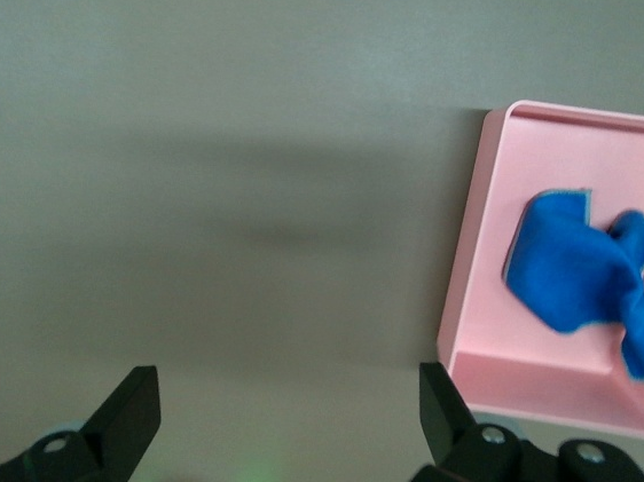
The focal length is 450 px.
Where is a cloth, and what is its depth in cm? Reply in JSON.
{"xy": [581, 276], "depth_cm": 49.2}
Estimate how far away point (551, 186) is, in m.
0.514
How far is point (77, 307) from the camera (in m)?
0.599
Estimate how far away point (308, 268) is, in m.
0.558
